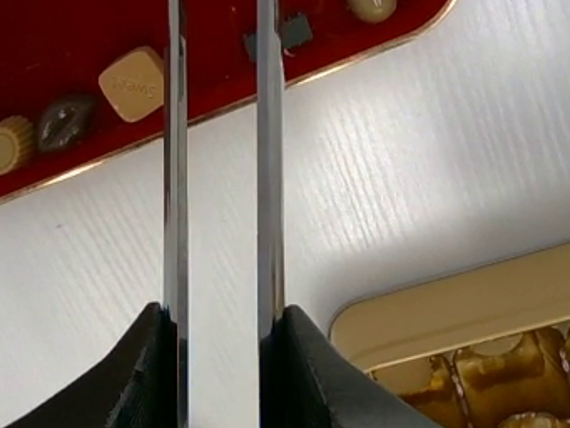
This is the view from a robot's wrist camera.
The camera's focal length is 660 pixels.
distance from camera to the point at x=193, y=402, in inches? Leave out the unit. 12.7
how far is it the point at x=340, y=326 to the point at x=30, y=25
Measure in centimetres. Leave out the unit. 18.3
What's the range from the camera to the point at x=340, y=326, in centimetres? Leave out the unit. 29.4
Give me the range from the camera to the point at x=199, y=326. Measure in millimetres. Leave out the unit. 309
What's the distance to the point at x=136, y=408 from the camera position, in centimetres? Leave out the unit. 8.6
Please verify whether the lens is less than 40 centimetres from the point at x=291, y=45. Yep.
